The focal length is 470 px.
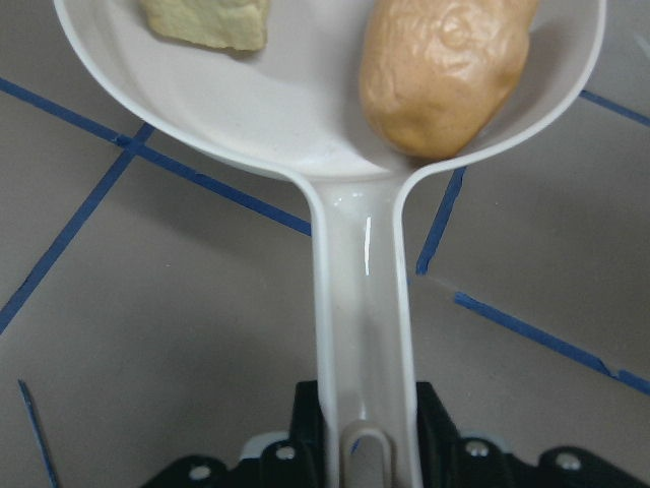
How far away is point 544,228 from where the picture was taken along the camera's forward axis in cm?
37.8

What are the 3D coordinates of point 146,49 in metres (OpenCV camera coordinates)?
(-0.078, -0.085, 0.204)

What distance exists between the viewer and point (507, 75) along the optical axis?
0.191 metres

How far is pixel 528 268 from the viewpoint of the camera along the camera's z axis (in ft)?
1.190

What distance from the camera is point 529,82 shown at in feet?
0.671

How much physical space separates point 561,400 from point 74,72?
1.471 feet

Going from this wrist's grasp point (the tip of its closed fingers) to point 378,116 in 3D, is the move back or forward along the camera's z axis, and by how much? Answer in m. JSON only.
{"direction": "forward", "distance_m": 0.037}

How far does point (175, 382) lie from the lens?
0.303 m

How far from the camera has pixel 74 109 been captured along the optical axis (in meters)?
0.371

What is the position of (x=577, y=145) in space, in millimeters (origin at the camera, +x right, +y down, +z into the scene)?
(220, -88, 414)

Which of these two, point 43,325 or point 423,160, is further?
point 43,325

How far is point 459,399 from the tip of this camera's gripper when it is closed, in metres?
0.182

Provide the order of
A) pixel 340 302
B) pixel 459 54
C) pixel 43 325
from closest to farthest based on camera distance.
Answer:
pixel 340 302 → pixel 459 54 → pixel 43 325

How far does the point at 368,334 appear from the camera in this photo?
0.148m

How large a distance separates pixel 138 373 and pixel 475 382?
225 mm

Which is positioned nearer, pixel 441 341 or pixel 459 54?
pixel 459 54

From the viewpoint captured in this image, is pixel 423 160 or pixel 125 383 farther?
pixel 125 383

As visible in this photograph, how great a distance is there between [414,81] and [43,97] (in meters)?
0.322

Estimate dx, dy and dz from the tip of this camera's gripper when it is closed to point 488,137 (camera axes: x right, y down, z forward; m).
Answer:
(0.055, -0.103, 0.037)

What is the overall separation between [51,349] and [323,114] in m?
0.233

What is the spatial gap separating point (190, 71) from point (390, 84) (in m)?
0.089

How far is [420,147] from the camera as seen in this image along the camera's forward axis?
0.647 feet

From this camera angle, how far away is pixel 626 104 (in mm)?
440

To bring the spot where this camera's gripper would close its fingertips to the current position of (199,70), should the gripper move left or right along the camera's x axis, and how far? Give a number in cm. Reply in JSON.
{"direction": "left", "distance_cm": 7.0}

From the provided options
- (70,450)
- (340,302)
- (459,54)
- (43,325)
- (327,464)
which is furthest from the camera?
(43,325)

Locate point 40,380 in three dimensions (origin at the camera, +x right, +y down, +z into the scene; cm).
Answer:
(-18.0, 8.4, 29.4)

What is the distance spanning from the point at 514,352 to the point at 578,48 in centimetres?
21.5
